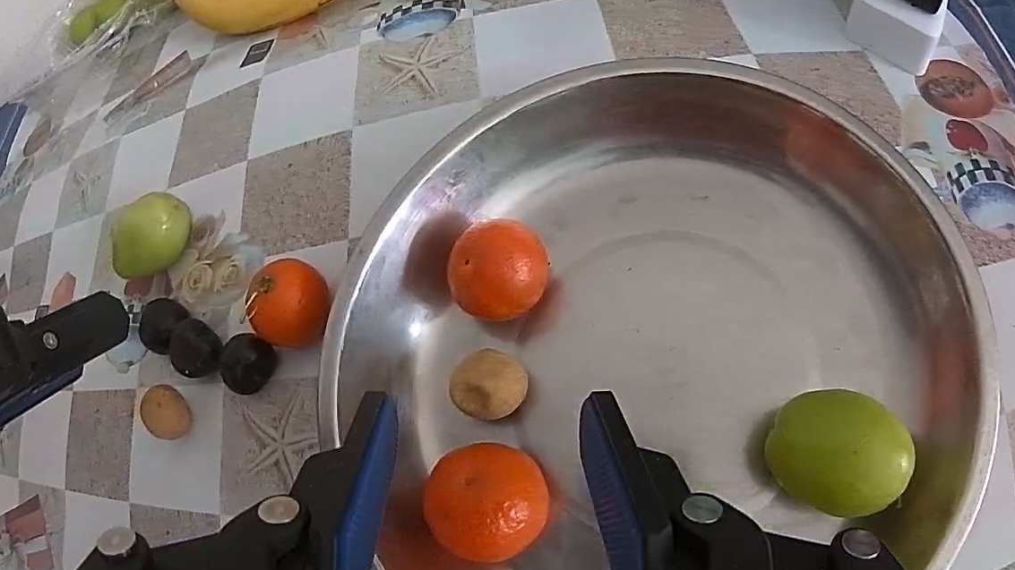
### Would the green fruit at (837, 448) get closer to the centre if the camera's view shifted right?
yes

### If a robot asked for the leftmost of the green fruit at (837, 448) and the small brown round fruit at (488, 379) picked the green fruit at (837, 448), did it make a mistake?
yes

